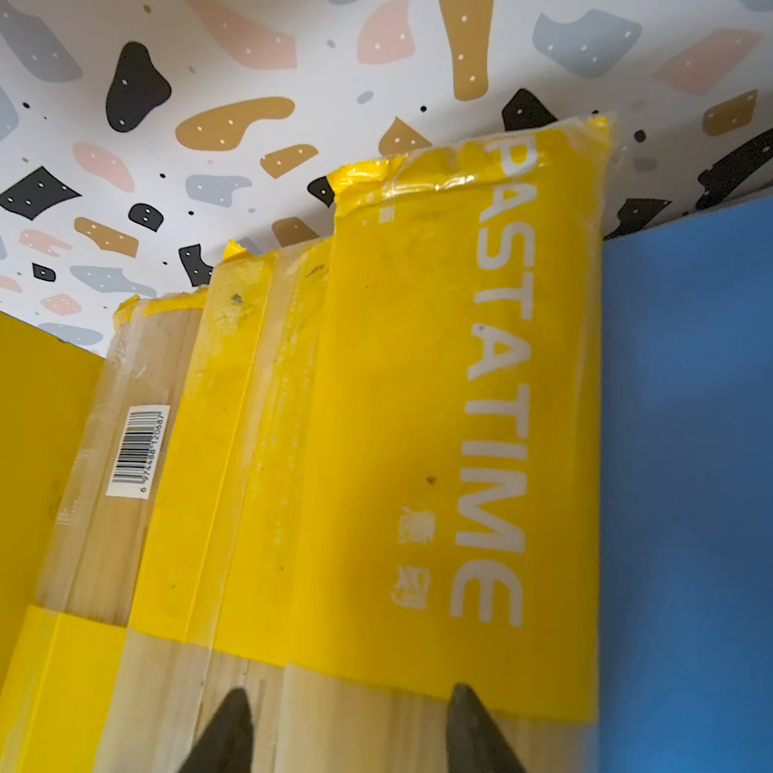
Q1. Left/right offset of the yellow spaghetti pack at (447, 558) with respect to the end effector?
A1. Estimate: 2.4cm to the right.

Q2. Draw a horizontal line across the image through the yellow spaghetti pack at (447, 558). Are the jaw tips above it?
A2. No.

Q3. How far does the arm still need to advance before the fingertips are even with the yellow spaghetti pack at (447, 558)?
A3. 2.8cm or so.

